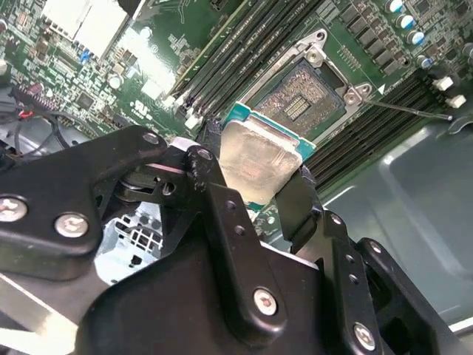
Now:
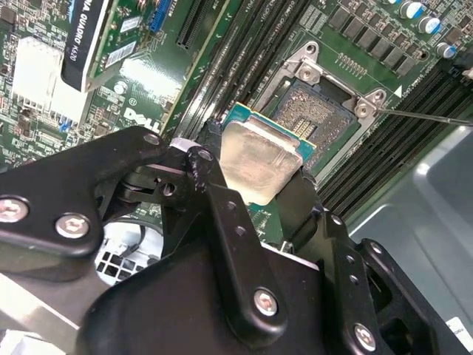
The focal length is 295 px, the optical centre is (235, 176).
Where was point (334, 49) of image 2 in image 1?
[338, 41]
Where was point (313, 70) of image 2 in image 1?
[319, 54]
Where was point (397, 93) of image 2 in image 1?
[380, 90]
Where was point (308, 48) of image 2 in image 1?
[318, 35]
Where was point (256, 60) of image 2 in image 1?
[273, 35]
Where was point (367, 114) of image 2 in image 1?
[354, 102]
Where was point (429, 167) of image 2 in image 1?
[393, 159]
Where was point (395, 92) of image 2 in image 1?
[379, 89]
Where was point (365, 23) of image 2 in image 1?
[368, 24]
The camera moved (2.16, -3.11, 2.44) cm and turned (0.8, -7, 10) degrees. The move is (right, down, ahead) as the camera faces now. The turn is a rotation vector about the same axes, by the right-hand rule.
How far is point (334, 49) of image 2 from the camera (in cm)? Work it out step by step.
Match in image 1: (338, 41)
Lens distortion: small
With the camera's turn undone = (338, 41) rotated by (-0.8, 7, -10) degrees = (353, 20)
Disparity in y = 20 - 49 = -29 px
Pixels from centre = 20 - 176 = -156 px
Depth = (focal length · move down - pixels from centre · move ahead) / disparity = (295 · (-3.11) - (-156) · 2.44) / (-29) = (-917.45 - (-380.64)) / (-29) = -536.81 / (-29) = 18.5 cm
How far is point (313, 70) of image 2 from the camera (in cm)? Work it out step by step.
Match in image 1: (319, 54)
Lens distortion: small
With the camera's turn undone = (319, 54) rotated by (-0.8, 7, -10) degrees = (335, 38)
Disparity in y = 38 - 70 = -32 px
Pixels from centre = 38 - 176 = -138 px
Depth = (focal length · move down - pixels from centre · move ahead) / disparity = (295 · (-3.11) - (-138) · 2.44) / (-32) = (-917.45 - (-336.72)) / (-32) = -580.73 / (-32) = 18.1 cm
